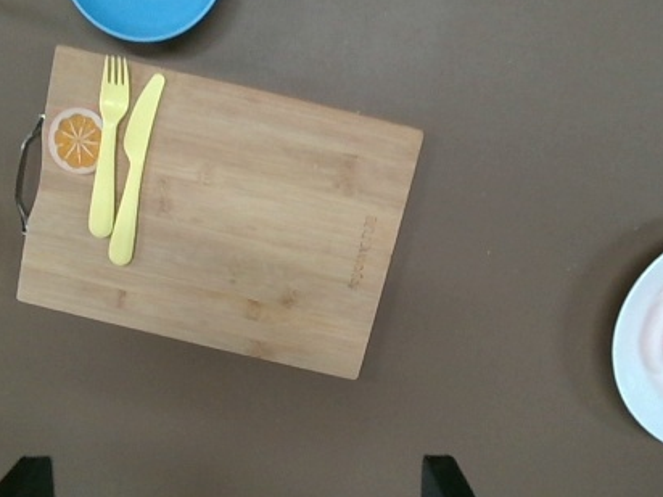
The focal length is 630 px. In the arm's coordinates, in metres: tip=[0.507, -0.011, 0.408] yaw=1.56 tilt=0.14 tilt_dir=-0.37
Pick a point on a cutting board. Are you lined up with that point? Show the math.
Cutting board: pixel (275, 195)
Going straight down, the gripper lands at: (288, 207)
Offset right in the picture ≈ -0.011 m
Offset up in the picture ≈ 0.011 m
Picture right, in the arm's axes = (cos(yaw), sin(yaw)) = (cos(1.56), sin(1.56)) = (0.011, 1.000)
Picture up, in the arm's axes = (-sin(yaw), cos(yaw)) = (-1.000, 0.011)
Move = offset right × picture right + offset up × picture up = -0.011 × (0.011, 1.000) + 0.011 × (-1.000, 0.011) = (-0.011, -0.011) m
Goal = tip + move = (0.507, -0.011) + (-0.011, -0.011) = (0.496, -0.022) m
Length of the move = √((-0.011)² + (-0.011)²) = 0.016 m
Lined up (within 0.02 m)? 0.016 < 0.02, so yes
